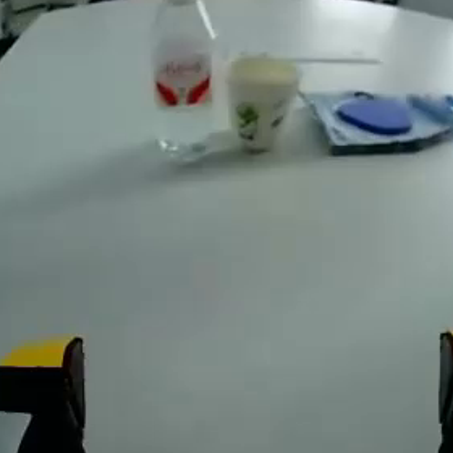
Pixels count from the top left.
To push the bottle at (183, 34) closer to the blue disc, which way in the camera image should the gripper shove it, left or right?
Right
A laser rangefinder at the camera fires one pulse that strikes both the blue disc and the bottle at (183, 34). Does the reflection off the blue disc come back earlier?
No
Counting items across the picture from one side, which side, left or right, should you count from for the bottle at (183, 34) to be counted after the cup?
Right
Suppose an object were set at the exact midpoint of the blue disc and the cup. Would it show up left of the blue disc in the image?
Yes
Which of the bottle at (183, 34) or the blue disc would a ball rolled straight from the camera at constant speed take longer to hit, if aimed at each in turn?
The blue disc
